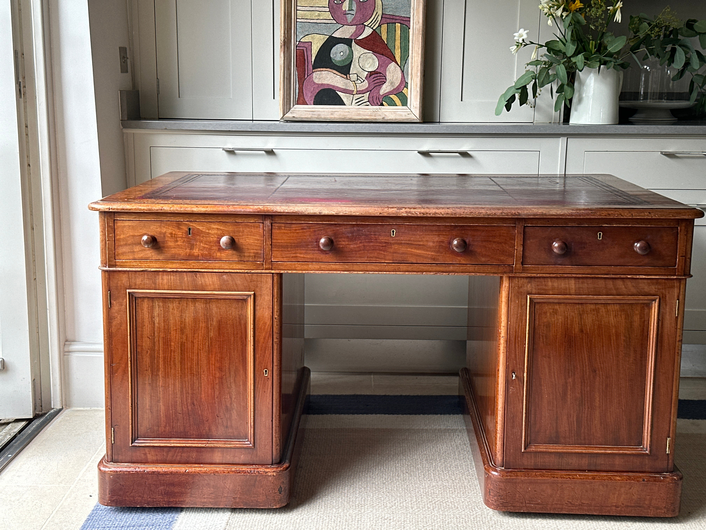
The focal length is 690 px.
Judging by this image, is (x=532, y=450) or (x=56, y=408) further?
(x=56, y=408)

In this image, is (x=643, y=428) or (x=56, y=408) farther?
(x=56, y=408)

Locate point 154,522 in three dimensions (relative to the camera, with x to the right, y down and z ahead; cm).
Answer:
(-52, 67, 181)

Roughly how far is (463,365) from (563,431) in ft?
3.94

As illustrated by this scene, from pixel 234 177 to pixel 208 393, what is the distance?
2.59 ft

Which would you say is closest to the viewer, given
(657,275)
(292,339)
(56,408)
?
(657,275)

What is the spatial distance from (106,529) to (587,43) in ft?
7.96

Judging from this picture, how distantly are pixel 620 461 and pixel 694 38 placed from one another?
7.49 ft

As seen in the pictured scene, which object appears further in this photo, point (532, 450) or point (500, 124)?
point (500, 124)

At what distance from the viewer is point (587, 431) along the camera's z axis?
1794 mm

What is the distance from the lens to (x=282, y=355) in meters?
1.90

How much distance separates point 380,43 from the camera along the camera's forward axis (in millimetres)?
2898

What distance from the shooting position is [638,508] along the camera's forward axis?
71.3 inches

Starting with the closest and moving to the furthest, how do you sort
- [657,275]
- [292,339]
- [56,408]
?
[657,275] → [292,339] → [56,408]

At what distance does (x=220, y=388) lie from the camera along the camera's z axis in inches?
71.3

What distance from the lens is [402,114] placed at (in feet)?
9.52

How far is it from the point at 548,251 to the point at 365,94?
56.6 inches

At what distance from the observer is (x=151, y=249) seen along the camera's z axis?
1.74m

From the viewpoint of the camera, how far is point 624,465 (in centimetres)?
180

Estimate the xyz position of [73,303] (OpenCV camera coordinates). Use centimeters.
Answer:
(-102, 14, 253)

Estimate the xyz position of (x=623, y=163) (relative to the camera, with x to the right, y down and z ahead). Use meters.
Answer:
(1.08, -0.40, 2.77)

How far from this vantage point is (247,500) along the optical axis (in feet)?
6.05

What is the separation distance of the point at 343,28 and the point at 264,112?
1.61ft
